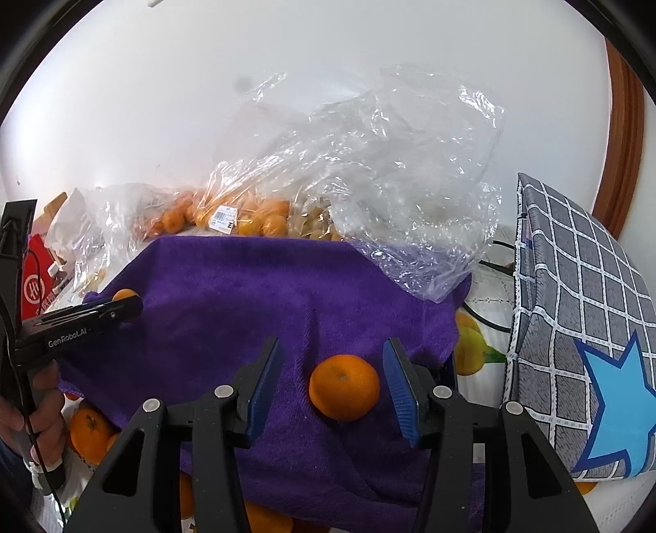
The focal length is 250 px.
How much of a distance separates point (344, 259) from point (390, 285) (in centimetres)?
5.0

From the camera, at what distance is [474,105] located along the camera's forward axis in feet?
0.415

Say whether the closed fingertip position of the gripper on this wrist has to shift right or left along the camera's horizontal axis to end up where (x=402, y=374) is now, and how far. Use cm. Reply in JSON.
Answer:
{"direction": "right", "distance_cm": 2.5}

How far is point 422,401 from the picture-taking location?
71mm

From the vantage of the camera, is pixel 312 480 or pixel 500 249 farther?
pixel 500 249

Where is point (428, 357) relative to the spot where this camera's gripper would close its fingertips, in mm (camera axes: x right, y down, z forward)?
(56, 11, 10)

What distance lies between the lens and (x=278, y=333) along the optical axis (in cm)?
19.1

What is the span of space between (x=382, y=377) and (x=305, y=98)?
14.15 inches

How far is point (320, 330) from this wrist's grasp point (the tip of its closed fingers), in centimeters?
6.5

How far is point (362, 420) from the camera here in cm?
13.2

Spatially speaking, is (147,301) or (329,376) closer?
(329,376)

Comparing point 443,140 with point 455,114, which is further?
point 443,140

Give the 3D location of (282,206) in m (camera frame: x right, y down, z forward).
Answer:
(-0.067, -0.096, 0.322)

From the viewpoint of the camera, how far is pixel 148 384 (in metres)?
0.148

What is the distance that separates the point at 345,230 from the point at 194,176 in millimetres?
353

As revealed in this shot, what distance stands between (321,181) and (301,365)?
0.712 ft

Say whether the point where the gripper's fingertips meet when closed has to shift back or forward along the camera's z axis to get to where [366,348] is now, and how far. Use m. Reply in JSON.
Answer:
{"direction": "forward", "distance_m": 0.047}

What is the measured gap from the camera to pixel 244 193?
0.337m

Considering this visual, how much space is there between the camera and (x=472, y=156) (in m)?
0.155

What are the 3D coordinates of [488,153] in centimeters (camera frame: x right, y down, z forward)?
(11.6, -9.3, 14.5)

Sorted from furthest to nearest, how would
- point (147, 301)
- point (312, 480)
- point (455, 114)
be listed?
point (147, 301) → point (455, 114) → point (312, 480)

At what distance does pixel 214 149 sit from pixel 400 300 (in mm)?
393

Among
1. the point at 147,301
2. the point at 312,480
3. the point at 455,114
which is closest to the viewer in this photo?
the point at 312,480

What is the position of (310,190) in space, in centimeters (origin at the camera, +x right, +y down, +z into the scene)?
(-2.7, -11.0, 30.2)

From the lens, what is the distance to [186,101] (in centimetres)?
30.8

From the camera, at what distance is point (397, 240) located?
0.218 metres

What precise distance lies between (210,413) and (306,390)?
9.3 cm
